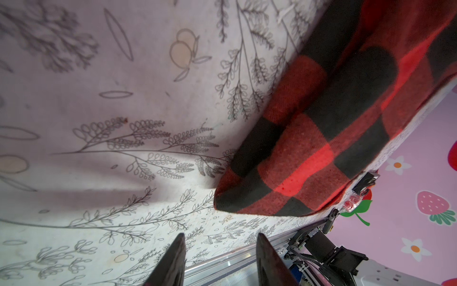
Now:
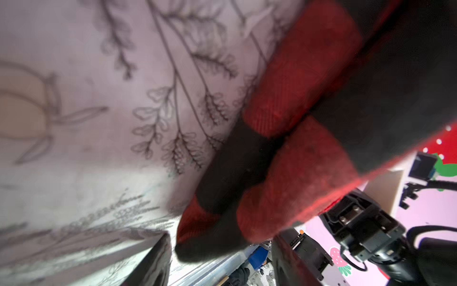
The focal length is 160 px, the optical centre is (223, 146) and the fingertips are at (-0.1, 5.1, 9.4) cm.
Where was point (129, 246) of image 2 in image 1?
[196, 178]
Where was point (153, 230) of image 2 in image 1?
[211, 169]
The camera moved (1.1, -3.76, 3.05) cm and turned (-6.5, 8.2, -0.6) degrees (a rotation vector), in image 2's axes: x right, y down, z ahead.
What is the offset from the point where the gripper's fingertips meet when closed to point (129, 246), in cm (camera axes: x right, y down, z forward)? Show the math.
In image 1: (196, 178)
Lens distortion: small
With the camera's turn undone = (196, 178) rotated by (6.5, -8.2, 0.6) degrees = (172, 160)
Shift in y = 160 - 246 = -86 px
Pixels from centre = 160 - 146 = 14 px
Depth = (focal length * move down - pixels from centre * move ahead) / shift = (160 * (-3.76) - 14 * 3.05) / (-86) = (-601.6 - 42.7) / (-86) = -644.3 / (-86) = 7.5 cm
Right of the camera ~ -4.4 cm
Down from the camera ~ 4.4 cm
From the fingertips = (right, down, depth) - fingertips = (-4.4, 4.4, 7.5) - (-0.1, 5.1, 9.4) = (-4.3, -0.7, -1.9) cm
Is that point where the fingertips would close? maybe
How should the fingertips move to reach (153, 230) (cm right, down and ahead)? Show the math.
In image 1: (211, 169)
Lens distortion: small
With the camera's turn undone = (211, 169) rotated by (6.5, -8.2, 0.6) degrees = (188, 151)
Shift in y = 151 - 230 = -79 px
Pixels from centre = 151 - 146 = 5 px
Depth = (focal length * move down - pixels from centre * move ahead) / shift = (160 * (-3.76) - 5 * 3.05) / (-79) = (-601.6 - 15.25) / (-79) = -616.85 / (-79) = 7.8 cm
Right of the camera ~ -3.4 cm
Down from the camera ~ 3.8 cm
From the fingertips = (right, down, depth) - fingertips = (-3.4, 3.8, 7.8) - (-0.1, 5.1, 9.4) = (-3.3, -1.3, -1.6) cm
Is that point where the fingertips would close? no
